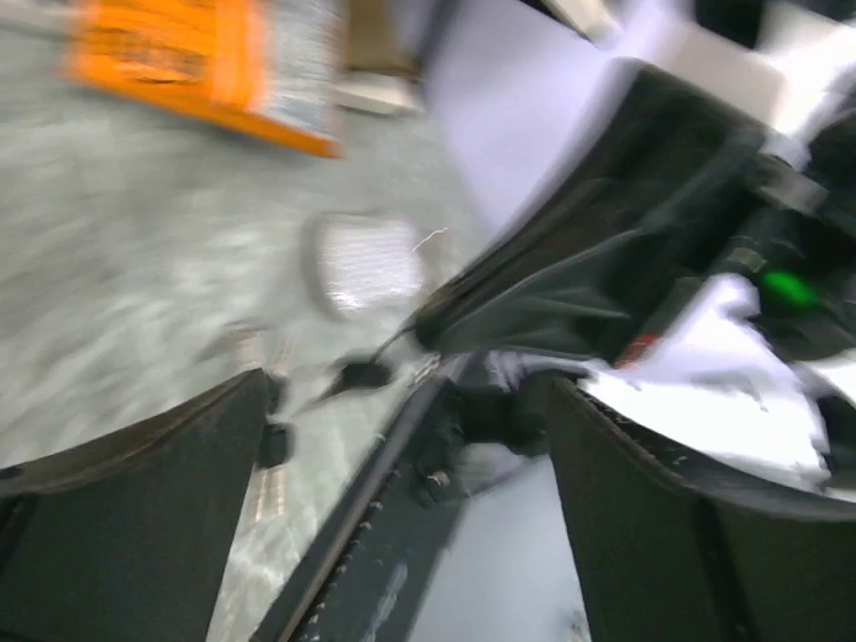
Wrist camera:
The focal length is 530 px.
1. Along the direction of approach, how far does the crinkled orange snack bag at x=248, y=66 lie ahead of the tips, in cm?
23.8 centimetres more.
2. For this frame, decide whether the end effector is aligned with the crinkled orange snack bag to within 5 centimetres. Return a boolean.
false
